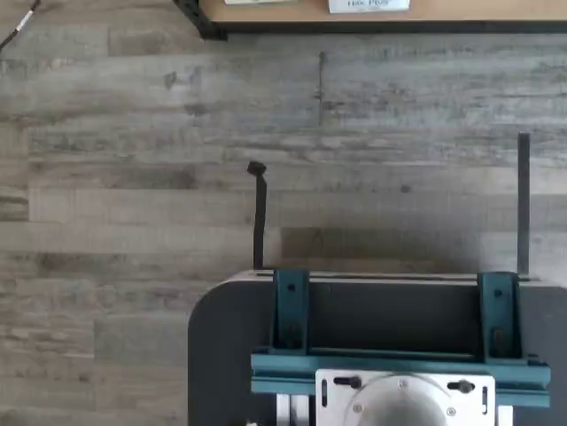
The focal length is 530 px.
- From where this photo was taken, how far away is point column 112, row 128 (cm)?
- 101.9 centimetres.
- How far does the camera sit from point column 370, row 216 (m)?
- 0.959 metres.
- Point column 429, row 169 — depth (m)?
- 0.940 metres.
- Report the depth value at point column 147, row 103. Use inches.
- 39.7 inches.
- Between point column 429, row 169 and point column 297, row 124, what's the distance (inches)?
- 9.8 inches.
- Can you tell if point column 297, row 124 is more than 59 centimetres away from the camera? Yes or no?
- Yes.
